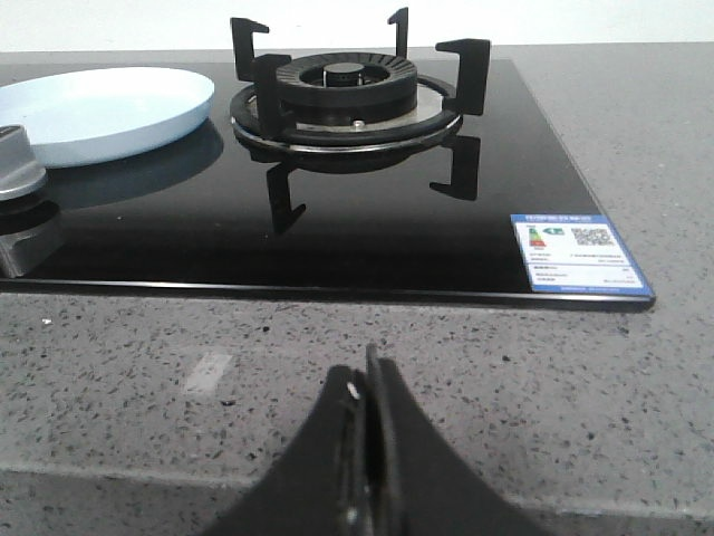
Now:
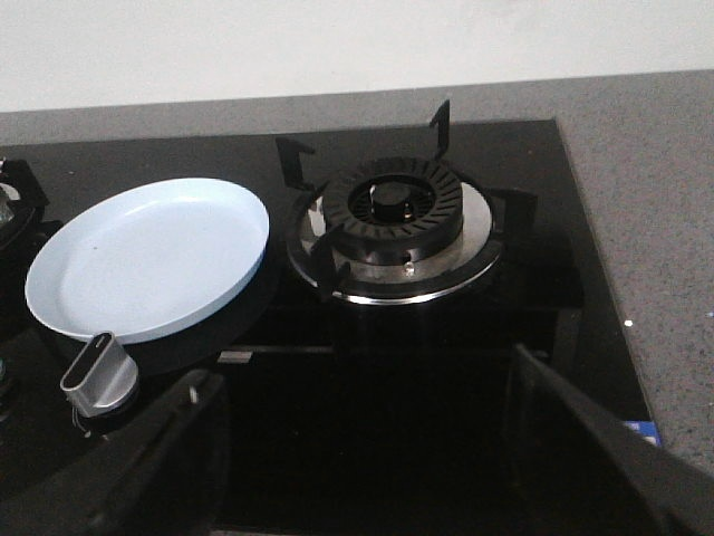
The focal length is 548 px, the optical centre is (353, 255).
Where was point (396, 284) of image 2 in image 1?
[342, 133]
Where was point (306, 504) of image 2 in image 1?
[219, 272]
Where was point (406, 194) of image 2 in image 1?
[360, 68]
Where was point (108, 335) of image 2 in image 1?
[16, 128]
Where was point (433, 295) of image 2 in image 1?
[380, 146]
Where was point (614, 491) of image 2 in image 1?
on the gripper
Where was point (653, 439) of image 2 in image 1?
[605, 226]
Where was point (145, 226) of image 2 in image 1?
[83, 103]
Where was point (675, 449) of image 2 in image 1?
[629, 241]
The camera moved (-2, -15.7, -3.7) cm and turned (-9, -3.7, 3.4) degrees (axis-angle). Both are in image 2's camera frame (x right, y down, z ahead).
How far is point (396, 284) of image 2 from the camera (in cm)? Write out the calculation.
Same point in image 1: (342, 133)
Lens distortion: small
With the camera's turn undone = (342, 133) rotated by (9, 3.7, -3.4) degrees = (368, 38)
Shift in y = 38 - 284 = -246 px
Pixels from centre = 38 - 255 = -217 px
Depth = (focal length * move down - pixels from centre * move ahead) / shift = (548 * (-15.7) - (-217) * (-3.7)) / (-246) = (-8603.6 - 802.9) / (-246) = -9406.5 / (-246) = 38.2 cm
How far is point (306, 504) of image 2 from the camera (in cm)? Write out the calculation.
Same point in image 1: (219, 272)
Lens distortion: small
With the camera's turn undone = (219, 272) rotated by (9, 3.7, -3.4) degrees = (254, 193)
Shift in y = 193 - 504 = -311 px
Pixels from centre = 193 - 255 = -62 px
Depth = (focal length * move down - pixels from centre * move ahead) / shift = (548 * (-15.7) - (-62) * (-3.7)) / (-311) = (-8603.6 - 229.4) / (-311) = -8833 / (-311) = 28.4 cm
